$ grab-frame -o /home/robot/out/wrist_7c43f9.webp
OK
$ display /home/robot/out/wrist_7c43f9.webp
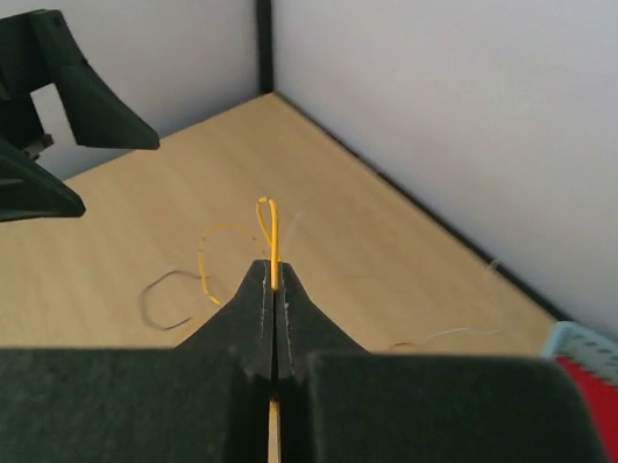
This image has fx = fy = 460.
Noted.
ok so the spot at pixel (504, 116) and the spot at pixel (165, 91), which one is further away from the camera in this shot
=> spot at pixel (165, 91)
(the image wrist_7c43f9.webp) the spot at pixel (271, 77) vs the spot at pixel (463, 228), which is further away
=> spot at pixel (271, 77)
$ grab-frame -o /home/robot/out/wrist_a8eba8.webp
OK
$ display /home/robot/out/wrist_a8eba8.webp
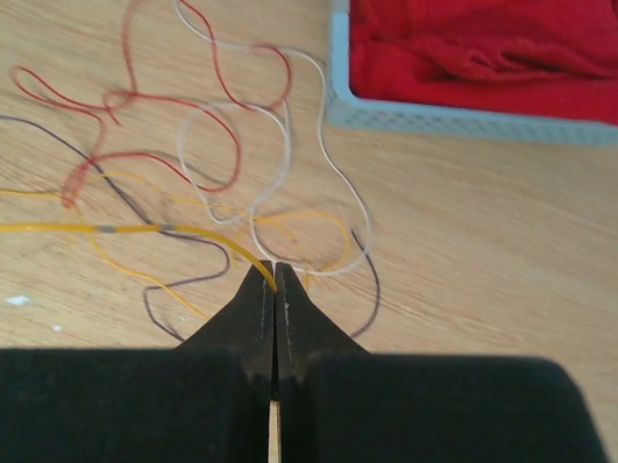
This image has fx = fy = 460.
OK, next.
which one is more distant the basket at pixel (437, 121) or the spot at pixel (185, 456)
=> basket at pixel (437, 121)
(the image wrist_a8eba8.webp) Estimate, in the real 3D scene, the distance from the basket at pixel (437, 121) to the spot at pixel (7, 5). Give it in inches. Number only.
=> 13.6
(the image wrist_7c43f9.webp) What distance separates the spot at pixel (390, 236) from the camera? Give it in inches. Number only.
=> 29.4
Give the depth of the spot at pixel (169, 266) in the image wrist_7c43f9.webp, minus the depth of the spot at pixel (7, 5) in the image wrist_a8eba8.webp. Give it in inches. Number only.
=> 14.0
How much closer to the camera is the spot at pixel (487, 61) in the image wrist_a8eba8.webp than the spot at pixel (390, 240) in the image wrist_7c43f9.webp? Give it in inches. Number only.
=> 17.1
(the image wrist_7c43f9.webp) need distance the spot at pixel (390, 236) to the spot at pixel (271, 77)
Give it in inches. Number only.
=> 19.9
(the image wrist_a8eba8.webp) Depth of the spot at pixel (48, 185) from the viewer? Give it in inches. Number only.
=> 13.4
